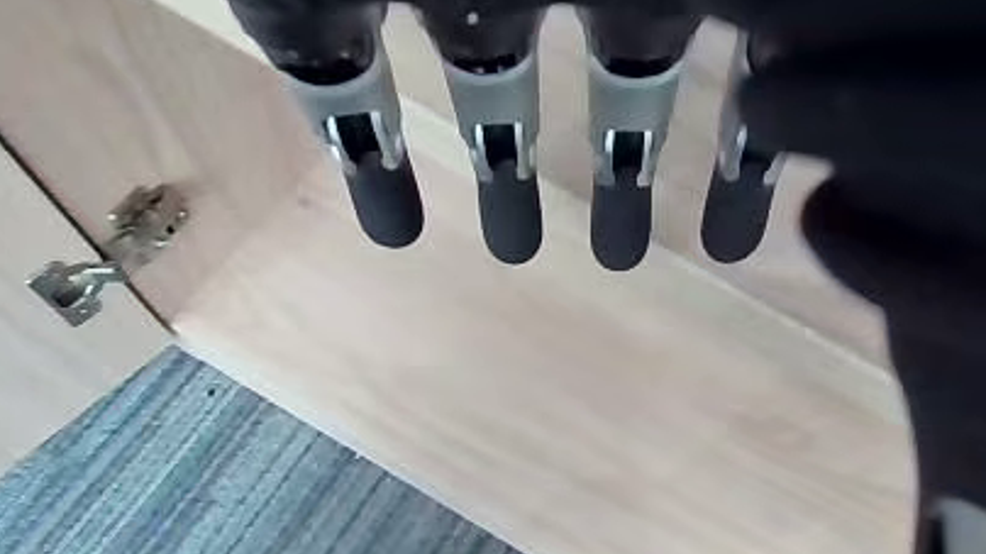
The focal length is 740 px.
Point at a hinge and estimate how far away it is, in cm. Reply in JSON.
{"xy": [145, 220], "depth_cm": 46.4}
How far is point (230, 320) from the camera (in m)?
0.564
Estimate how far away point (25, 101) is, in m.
0.355
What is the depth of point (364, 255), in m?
0.596
